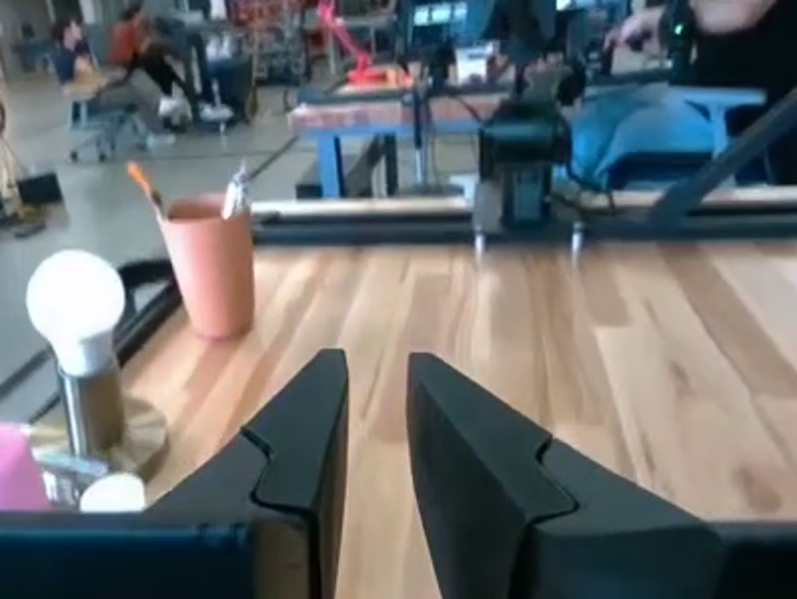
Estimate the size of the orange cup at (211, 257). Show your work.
Physical size ≈ 13.7 cm
Edge pixels: (200, 196), (226, 338)
Size in the image = sqrt((226 - 200)^2 + (338 - 196)^2) = 144 px
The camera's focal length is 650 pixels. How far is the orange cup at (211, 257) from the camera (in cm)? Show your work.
Distance = focal length * physical size / size in the image = 650 * 13.7 / 144 = 61.8 cm
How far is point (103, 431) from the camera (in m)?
0.43
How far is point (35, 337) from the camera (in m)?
2.57
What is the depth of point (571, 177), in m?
0.75
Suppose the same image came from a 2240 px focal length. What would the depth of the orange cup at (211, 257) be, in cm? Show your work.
Distance = focal length * physical size / size in the image = 2240 * 13.7 / 144 = 213.1 cm
